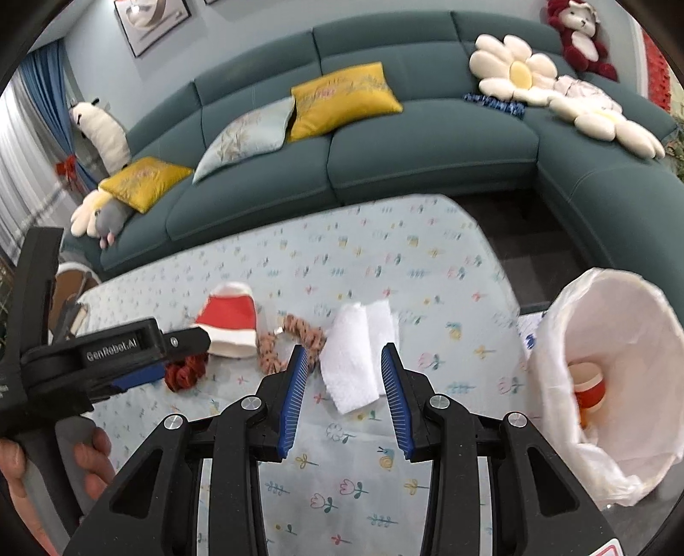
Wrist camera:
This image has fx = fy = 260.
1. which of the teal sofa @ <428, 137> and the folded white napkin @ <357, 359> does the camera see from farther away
teal sofa
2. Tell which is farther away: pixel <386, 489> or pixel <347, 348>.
pixel <347, 348>
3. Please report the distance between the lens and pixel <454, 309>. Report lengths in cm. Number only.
25.2
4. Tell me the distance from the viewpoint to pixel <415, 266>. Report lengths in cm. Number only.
30.2
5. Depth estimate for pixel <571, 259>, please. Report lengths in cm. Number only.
68.7
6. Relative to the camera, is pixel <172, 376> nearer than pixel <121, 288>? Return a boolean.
true
